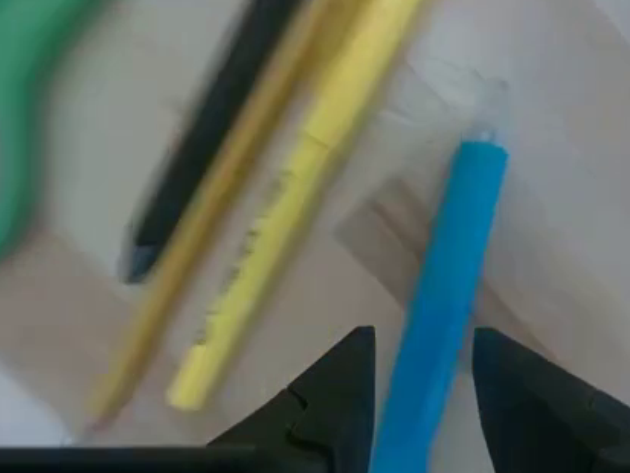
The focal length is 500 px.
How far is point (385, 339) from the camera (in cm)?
13.3
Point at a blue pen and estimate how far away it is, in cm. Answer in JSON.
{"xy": [443, 302], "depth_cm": 11.9}
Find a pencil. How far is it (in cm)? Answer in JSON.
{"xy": [273, 92], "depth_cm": 12.1}
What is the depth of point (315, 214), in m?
0.130
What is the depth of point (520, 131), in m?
0.128
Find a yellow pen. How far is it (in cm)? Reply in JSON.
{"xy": [362, 64], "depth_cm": 11.7}
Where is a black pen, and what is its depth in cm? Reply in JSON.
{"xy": [240, 77], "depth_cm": 12.3}
